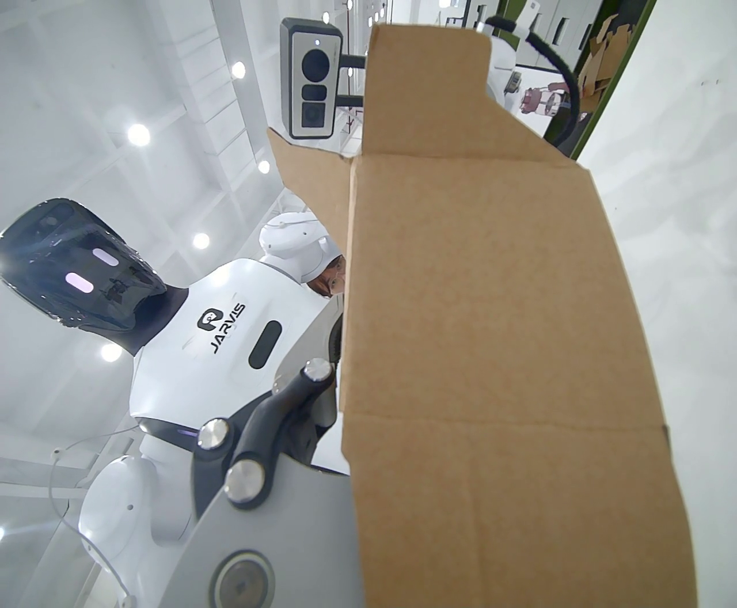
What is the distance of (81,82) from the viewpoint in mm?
2767

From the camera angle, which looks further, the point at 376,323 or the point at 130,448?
the point at 130,448

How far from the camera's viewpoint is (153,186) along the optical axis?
3808 millimetres

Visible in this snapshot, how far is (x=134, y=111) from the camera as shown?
3375mm

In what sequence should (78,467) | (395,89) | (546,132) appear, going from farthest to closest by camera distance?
(78,467) → (546,132) → (395,89)

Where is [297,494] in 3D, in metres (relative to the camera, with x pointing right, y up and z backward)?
(-0.014, -0.042, -0.054)

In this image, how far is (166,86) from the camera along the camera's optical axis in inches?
142.09

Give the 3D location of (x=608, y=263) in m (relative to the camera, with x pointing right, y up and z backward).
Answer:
(0.063, 0.007, -0.066)

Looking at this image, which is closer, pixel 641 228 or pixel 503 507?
pixel 503 507

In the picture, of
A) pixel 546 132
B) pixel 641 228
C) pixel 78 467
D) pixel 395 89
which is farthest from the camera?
pixel 78 467

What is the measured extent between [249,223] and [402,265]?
5735mm

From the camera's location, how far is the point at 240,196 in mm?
4926

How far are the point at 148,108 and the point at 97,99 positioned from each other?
62.0 centimetres

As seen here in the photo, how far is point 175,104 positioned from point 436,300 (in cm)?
535.1

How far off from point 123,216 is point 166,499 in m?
4.59

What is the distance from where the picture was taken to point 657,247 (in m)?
0.29

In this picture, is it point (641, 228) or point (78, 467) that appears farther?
point (78, 467)

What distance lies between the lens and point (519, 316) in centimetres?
6.3

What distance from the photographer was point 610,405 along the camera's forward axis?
0.06 meters

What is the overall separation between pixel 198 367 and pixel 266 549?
13.28 inches

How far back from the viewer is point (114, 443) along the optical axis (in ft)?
11.99

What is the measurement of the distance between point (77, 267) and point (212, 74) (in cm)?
513.9

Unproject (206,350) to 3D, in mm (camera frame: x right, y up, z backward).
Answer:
(-194, -76, -333)
